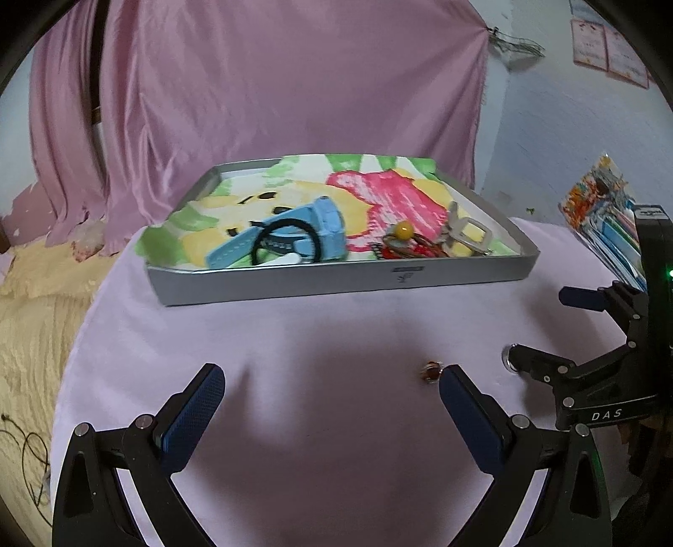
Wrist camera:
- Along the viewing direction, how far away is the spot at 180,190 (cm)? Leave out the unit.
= 65.7
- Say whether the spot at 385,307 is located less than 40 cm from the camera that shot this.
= yes
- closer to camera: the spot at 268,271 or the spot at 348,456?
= spot at 348,456
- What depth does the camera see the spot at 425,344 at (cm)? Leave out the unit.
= 15.8
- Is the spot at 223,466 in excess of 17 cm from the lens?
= no
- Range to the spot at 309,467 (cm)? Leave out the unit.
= 10.1
